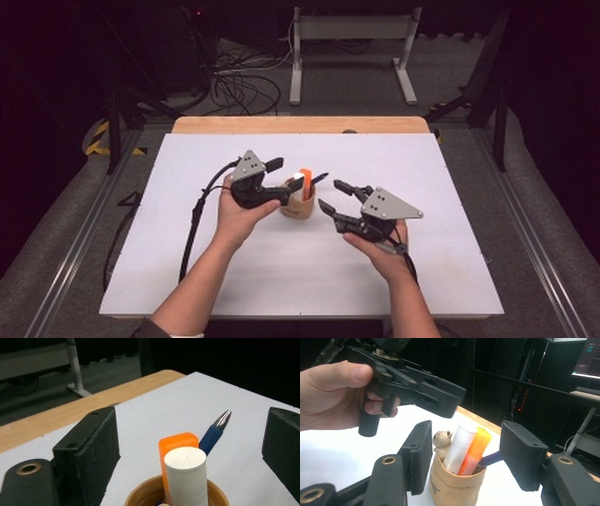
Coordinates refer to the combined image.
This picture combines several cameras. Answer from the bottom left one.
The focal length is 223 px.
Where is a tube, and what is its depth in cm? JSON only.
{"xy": [189, 494], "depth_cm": 12.7}
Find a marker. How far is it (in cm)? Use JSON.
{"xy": [175, 443], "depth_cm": 14.6}
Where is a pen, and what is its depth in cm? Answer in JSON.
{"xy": [217, 429], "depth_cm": 16.9}
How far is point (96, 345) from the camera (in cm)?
223.5
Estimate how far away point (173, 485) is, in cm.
12.6
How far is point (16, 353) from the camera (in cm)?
141.1
